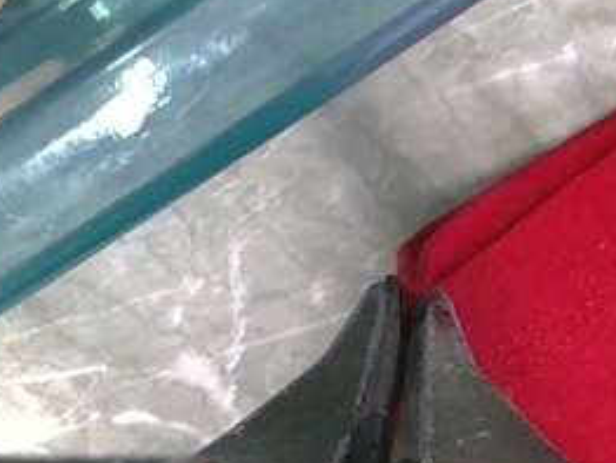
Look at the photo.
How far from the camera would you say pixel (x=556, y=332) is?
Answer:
About 0.173 m.
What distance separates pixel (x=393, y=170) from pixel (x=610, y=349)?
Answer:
About 0.055 m.
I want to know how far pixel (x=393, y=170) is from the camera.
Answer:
About 0.171 m.
